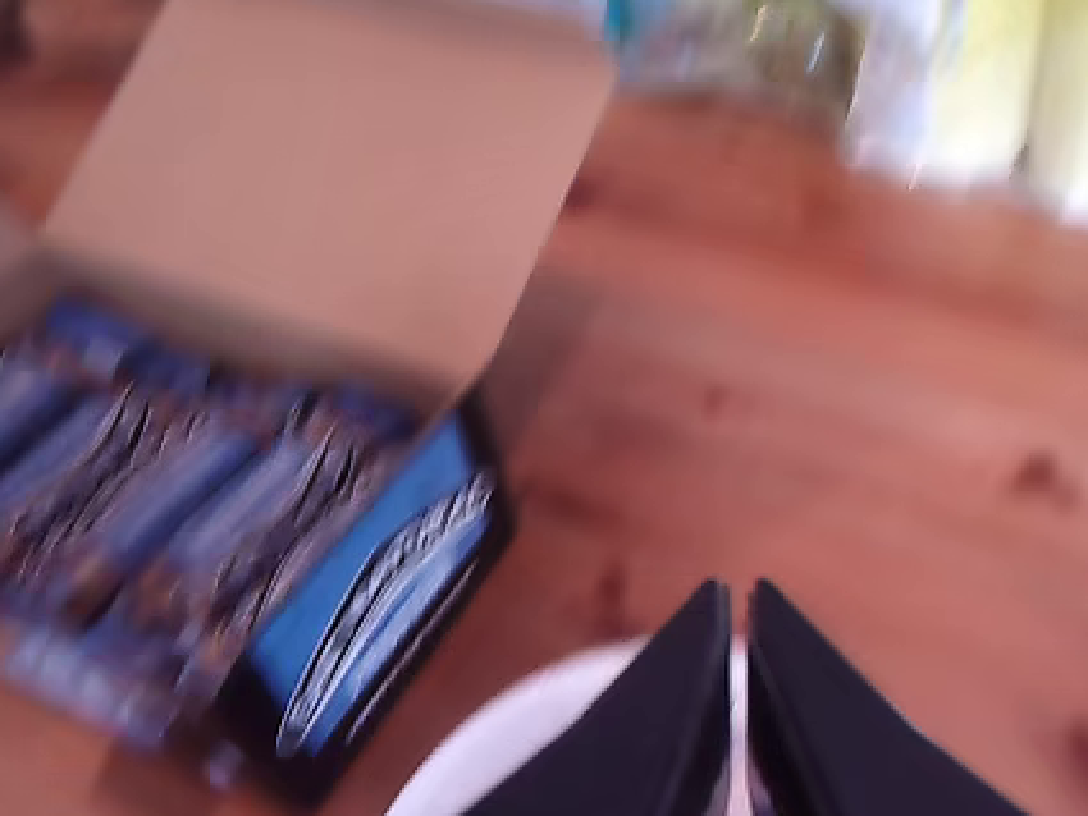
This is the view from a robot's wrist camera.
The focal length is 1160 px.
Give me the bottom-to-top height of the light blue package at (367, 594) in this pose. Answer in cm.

It stands 8.5 centimetres high.

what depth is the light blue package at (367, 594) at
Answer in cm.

Looks like 39.2 centimetres.

